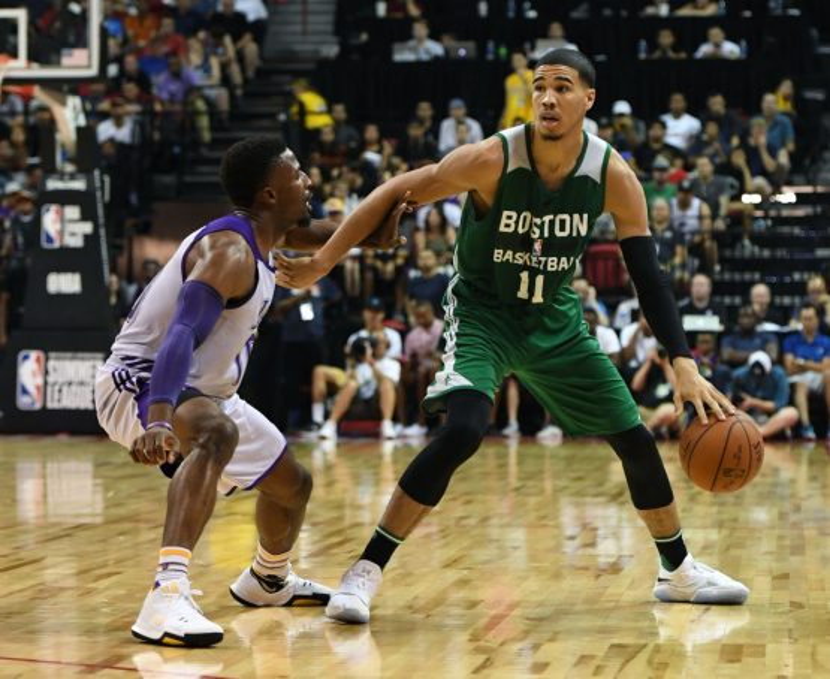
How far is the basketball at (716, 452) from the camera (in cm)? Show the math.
Endpoints: (678, 452), (764, 452)
Real size ~ 31.1 cm
Apparent size = 764 - 678 = 86 px
Focal length ~ 1610 px
Distance from the camera = focal length * real size / apparent size = 1610 * 31.1 / 86 = 582.2 cm
